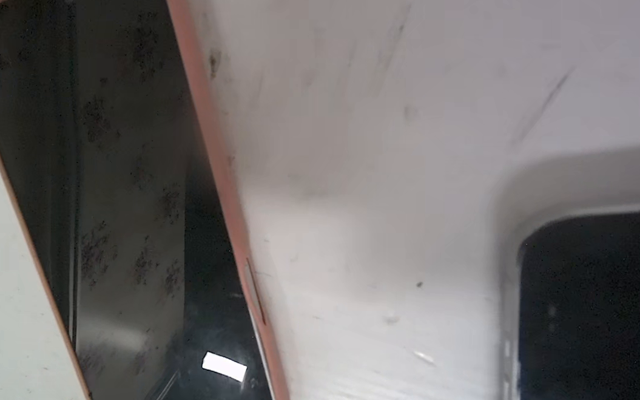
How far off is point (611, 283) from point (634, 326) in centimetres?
1.2

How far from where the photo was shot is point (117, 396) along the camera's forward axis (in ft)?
0.424

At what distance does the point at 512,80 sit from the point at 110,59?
0.333 ft

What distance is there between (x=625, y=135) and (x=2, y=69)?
0.164 meters

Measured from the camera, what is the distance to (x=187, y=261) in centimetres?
11.7

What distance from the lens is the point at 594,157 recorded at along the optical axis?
11.5 cm

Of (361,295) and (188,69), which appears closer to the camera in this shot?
(188,69)

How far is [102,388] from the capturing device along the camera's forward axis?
129 mm

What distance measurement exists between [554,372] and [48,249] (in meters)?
0.150

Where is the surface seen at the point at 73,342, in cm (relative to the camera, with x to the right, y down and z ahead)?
(-8.7, 4.7, 12.6)

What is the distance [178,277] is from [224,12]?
0.072 meters

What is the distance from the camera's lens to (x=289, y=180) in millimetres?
121

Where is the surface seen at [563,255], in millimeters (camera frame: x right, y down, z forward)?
(55, 13, 111)

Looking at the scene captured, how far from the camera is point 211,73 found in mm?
117

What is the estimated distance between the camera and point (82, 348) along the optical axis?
12.6 centimetres

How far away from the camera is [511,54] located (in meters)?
0.112

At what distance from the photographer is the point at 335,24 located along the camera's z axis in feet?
0.369

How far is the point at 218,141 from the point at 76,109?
4.4 centimetres

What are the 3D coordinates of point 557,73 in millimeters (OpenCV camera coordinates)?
(52, -26, 112)
